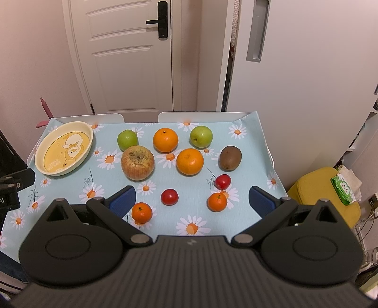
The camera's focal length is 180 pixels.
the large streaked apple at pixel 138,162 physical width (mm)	70
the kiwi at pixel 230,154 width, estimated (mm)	50
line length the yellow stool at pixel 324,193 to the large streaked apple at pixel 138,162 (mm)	882
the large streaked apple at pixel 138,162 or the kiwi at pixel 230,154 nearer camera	large streaked apple
